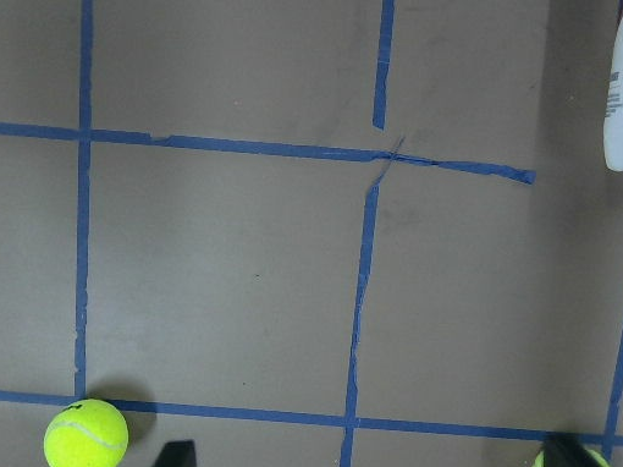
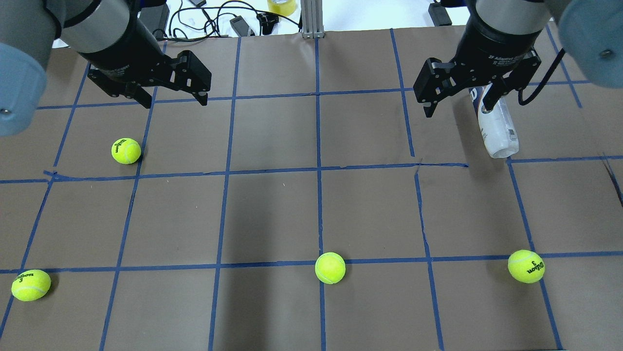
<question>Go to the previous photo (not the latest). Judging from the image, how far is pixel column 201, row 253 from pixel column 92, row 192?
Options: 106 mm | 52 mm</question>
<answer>106 mm</answer>
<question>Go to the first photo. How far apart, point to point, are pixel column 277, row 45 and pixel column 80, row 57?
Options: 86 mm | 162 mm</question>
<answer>162 mm</answer>
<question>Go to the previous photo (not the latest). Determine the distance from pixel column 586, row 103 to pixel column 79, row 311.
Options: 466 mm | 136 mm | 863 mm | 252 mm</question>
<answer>466 mm</answer>
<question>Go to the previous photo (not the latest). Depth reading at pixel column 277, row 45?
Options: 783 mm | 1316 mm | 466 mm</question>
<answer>466 mm</answer>
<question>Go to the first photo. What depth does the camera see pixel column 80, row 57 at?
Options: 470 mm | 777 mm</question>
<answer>470 mm</answer>
